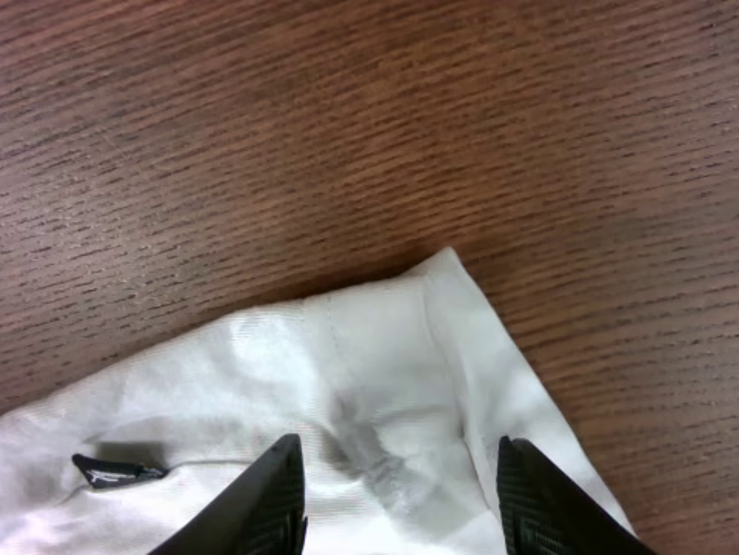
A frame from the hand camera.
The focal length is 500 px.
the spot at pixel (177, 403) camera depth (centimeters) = 12.3
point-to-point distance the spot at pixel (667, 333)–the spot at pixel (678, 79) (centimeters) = 5.5
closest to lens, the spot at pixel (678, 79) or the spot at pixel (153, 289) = spot at pixel (678, 79)
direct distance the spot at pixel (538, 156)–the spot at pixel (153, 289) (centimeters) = 9.0
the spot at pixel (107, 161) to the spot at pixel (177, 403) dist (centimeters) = 5.7
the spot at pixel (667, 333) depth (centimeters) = 10.8
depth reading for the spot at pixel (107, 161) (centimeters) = 11.0
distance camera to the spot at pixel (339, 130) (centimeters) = 10.4
